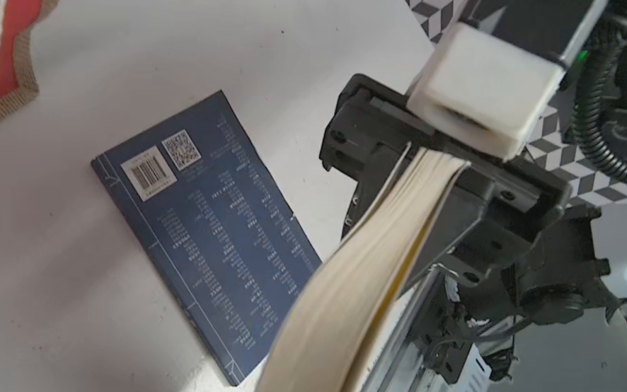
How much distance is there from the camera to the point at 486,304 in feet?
1.658

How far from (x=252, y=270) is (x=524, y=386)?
375mm

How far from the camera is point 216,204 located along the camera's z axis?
0.406 m

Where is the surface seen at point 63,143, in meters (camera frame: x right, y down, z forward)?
(-0.191, -0.038, 0.332)

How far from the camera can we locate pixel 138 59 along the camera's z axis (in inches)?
15.99

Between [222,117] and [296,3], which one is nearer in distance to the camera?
[222,117]

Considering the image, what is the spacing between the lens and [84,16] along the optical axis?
382 mm

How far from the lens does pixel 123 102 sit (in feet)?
1.251

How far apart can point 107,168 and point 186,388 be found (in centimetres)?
16.6

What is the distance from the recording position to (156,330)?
336 millimetres

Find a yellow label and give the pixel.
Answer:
(303,344)

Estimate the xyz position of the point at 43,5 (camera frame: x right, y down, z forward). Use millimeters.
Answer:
(-144, -96, 229)

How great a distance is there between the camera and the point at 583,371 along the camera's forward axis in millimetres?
705

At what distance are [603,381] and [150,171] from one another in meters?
0.661

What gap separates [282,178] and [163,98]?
0.447 feet

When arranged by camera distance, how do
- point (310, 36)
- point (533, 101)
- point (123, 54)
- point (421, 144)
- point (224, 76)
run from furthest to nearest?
point (310, 36) > point (224, 76) > point (123, 54) > point (421, 144) > point (533, 101)

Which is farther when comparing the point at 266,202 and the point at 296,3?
the point at 296,3

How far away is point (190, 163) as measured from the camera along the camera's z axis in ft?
1.318
